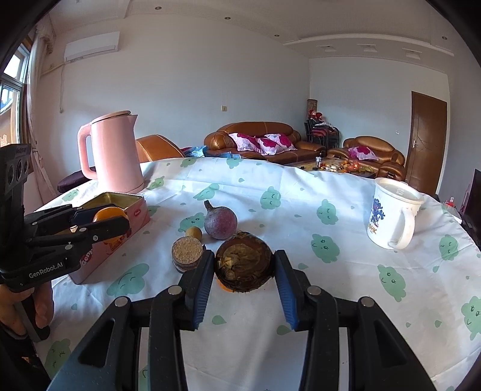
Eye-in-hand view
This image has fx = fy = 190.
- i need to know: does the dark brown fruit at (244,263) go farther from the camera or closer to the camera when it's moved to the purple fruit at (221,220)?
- Farther
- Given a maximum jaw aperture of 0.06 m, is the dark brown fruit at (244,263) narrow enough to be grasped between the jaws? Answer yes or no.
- Yes
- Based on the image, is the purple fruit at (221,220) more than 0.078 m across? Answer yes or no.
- No
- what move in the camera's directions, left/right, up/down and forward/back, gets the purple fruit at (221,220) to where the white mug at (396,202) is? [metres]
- Right by 0.25 m, then up by 0.03 m, then back by 0.06 m
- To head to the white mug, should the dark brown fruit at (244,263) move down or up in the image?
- Up
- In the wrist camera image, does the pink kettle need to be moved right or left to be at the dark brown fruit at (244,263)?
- Right
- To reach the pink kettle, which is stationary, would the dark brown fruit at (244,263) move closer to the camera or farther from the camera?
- Farther
